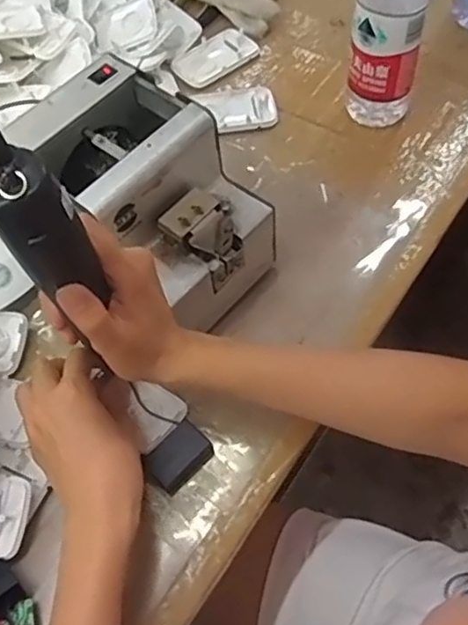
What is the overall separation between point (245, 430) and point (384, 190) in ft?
0.915

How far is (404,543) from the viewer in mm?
662

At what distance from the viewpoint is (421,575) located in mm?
584

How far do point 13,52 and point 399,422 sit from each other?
1.802 ft

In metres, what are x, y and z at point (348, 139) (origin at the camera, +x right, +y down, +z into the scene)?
(0.118, -0.178, 0.656)

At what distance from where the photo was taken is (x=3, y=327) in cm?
55.2

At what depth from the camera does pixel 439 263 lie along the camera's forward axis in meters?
1.029

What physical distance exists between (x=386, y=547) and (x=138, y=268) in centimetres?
42.9

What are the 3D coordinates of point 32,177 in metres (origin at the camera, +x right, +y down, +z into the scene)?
(-0.096, -0.064, 0.301)

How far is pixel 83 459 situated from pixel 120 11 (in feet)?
1.813

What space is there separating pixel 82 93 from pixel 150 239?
13.1 cm

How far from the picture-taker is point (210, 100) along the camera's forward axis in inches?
27.24

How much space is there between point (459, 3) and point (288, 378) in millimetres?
550

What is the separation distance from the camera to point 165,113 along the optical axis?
508 mm

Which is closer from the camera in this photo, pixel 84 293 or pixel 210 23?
pixel 84 293

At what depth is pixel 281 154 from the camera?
0.657m

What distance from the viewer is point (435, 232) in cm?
58.5

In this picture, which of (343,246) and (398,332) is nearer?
(343,246)

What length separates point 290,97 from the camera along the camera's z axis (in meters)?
0.698

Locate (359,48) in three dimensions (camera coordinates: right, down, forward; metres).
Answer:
(0.116, -0.244, 0.592)

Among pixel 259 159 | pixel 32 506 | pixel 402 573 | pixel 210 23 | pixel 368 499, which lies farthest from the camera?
pixel 368 499

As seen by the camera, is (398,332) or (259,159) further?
(398,332)

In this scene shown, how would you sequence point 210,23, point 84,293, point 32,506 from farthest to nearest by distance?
point 210,23
point 32,506
point 84,293
